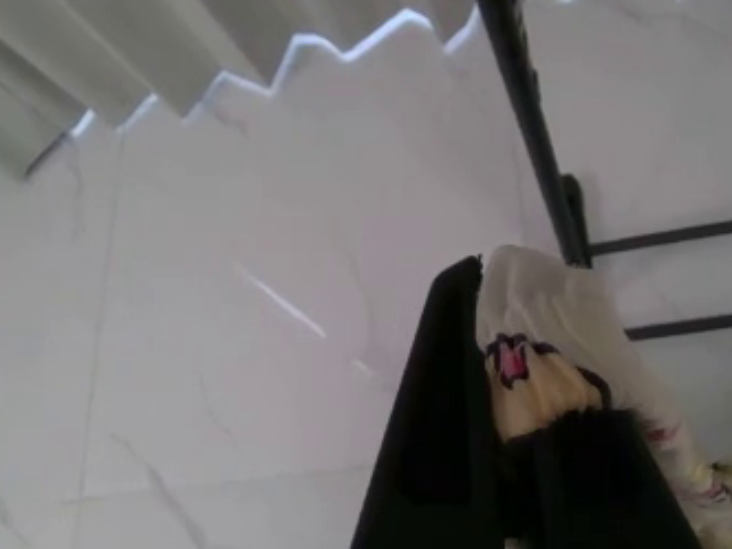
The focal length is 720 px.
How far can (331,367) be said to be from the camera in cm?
119.2

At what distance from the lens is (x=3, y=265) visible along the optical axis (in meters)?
1.558

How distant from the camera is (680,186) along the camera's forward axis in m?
1.088

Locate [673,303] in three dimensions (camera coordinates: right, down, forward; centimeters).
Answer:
(46.1, 4.3, 102.4)

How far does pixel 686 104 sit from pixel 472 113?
363mm

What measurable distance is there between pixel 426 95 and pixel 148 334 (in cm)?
67.7

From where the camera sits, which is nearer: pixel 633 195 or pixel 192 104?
pixel 633 195

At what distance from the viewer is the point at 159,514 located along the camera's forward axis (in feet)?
3.953

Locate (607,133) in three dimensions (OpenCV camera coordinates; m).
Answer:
(0.408, -0.236, 1.169)

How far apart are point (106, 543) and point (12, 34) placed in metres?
0.896

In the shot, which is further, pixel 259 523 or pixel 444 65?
pixel 444 65

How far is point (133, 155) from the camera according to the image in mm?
1538

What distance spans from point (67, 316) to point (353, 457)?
68.1 centimetres

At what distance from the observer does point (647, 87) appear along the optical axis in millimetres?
1173

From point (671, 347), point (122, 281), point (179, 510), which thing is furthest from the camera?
point (122, 281)

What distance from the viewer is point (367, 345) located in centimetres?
118.3

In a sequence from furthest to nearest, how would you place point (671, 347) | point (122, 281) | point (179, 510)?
point (122, 281), point (179, 510), point (671, 347)

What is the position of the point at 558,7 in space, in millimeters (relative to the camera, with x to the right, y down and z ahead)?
(360, -491, 1300)

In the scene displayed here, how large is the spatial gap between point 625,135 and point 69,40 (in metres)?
1.000

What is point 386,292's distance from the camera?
3.965ft

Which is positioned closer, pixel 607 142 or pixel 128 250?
pixel 607 142

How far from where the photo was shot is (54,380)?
1393mm

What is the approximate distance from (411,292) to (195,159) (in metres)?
0.569
